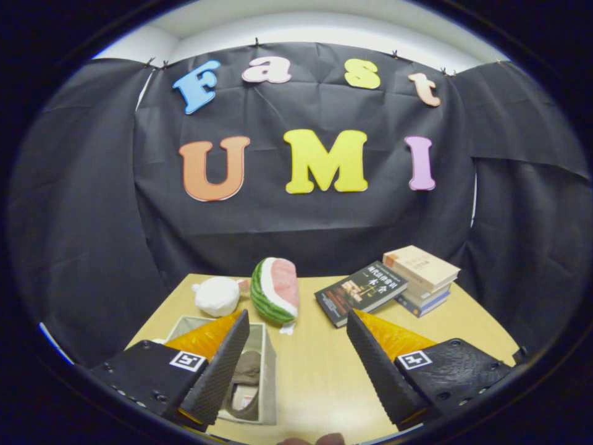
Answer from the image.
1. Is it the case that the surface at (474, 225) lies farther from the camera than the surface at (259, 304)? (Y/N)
Y.
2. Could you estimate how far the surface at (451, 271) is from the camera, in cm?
48.4
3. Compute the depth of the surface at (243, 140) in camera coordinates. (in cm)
77.5
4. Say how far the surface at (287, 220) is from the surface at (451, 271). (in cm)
67.0
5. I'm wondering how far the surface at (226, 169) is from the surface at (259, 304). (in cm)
63.5
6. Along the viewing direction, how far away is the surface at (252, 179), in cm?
80.5
